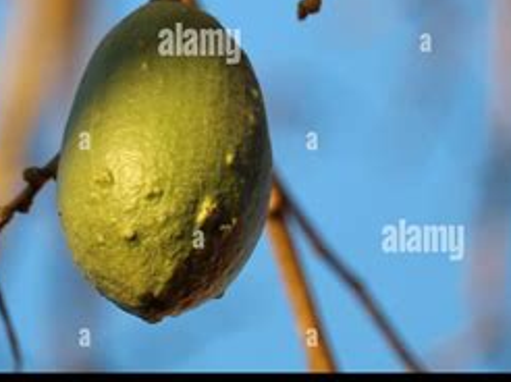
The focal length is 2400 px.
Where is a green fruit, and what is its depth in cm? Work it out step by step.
Pixel: (163, 162)
Endpoints: (154, 320), (171, 5)
Apparent span = sqrt((171 - 154)**2 + (320 - 5)**2) = 315 px
Physical span ~ 13.1 cm
Depth = focal length * physical span / apparent span = 2400 * 13.1 / 315 = 99.8 cm
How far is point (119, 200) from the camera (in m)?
0.98
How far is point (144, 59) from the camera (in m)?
1.01
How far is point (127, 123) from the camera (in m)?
1.00
